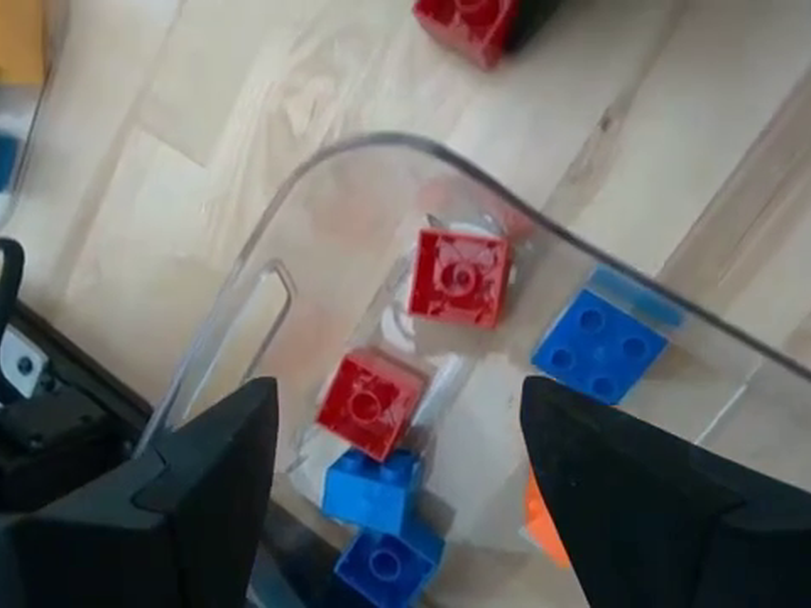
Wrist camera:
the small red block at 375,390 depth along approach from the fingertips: 0.094 m
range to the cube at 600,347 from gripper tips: 0.104 m
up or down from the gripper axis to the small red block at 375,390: down
